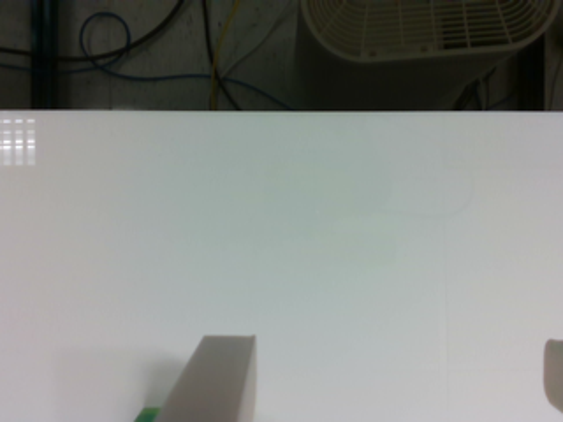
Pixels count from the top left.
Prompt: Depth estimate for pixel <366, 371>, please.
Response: 13.1 in.

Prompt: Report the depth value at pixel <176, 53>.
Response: 49.5 in.

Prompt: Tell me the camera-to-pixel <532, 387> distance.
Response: 13.1 in.

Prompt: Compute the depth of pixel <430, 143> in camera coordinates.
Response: 12.9 in.

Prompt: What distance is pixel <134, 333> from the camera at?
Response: 13.0 in.

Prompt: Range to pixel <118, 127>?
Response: 12.8 in.

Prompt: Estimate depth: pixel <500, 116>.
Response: 12.9 in.

